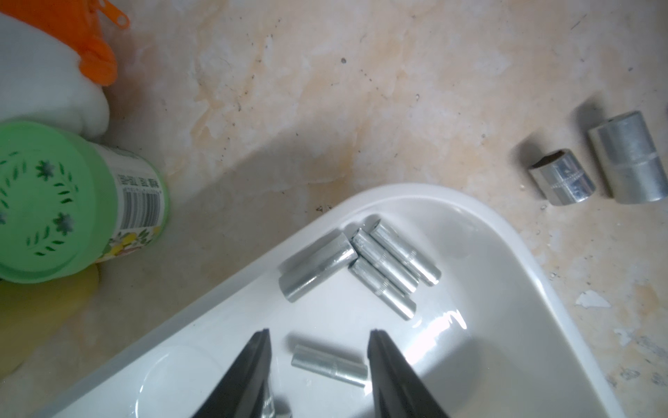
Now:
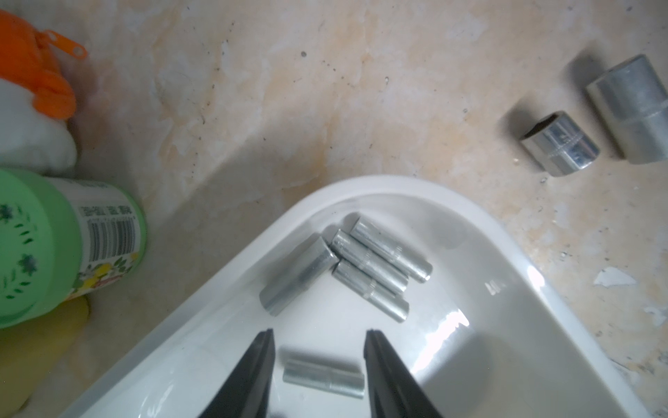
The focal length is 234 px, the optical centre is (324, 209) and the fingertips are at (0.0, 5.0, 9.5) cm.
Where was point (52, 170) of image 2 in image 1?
[86, 134]
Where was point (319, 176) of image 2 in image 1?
[344, 176]
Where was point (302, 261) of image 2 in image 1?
[323, 253]
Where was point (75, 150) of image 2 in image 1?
[108, 117]
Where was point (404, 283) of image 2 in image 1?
[414, 285]
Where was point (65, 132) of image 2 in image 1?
[103, 99]
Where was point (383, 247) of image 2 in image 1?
[399, 249]
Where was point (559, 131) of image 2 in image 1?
[564, 166]
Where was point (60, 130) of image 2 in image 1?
[100, 96]
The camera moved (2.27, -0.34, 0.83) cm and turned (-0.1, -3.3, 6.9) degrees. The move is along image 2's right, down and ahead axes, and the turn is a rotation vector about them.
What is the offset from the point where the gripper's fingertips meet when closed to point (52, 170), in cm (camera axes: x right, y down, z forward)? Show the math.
In image 1: (86, 134)
Lens distortion: small
Without the rotation = (86, 134) rotated by (0.1, 3.3, -6.9) degrees = (105, 164)
Shift in x = 105 - 52 = 53 px
Pixels from centre = 105 - 324 = -219 px
Depth = (focal length * move right - pixels from centre * move ahead) / shift = (234 * 2.27 - (-219) * 0.83) / 53 = (531.18 - (-181.77)) / 53 = 712.95 / 53 = 13.5 cm
Right of the camera ≈ -15.8 cm
Down from the camera ≈ -2.1 cm
Offset = (right, down, depth) - fingertips = (-15.8, -2.1, 13.5) - (0.0, 5.0, 9.5) = (-15.8, -7.1, 4.0) cm
Would the fingertips close on that exact spot? no
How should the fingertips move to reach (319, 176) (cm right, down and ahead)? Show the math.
In image 1: (344, 176)
Lens distortion: small
Without the rotation = (344, 176) rotated by (0.1, 3.3, -6.9) degrees = (353, 172)
Shift in x = 353 - 319 = 34 px
Pixels from centre = 353 - 324 = 29 px
Depth = (focal length * move right - pixels from centre * move ahead) / shift = (234 * 2.27 - 29 * 0.83) / 34 = (531.18 - 24.07) / 34 = 507.11 / 34 = 14.9 cm
Right of the camera = (x - centre x) * depth / focal length = (319 - 324) * 14.9 / 234 = -0.3 cm
Down from the camera = (y - centre y) * depth / focal length = (176 - 209) * 14.9 / 234 = -2.1 cm
Offset = (right, down, depth) - fingertips = (-0.3, -2.1, 14.9) - (0.0, 5.0, 9.5) = (-0.3, -7.1, 5.4) cm
Would the fingertips close on that exact spot? no
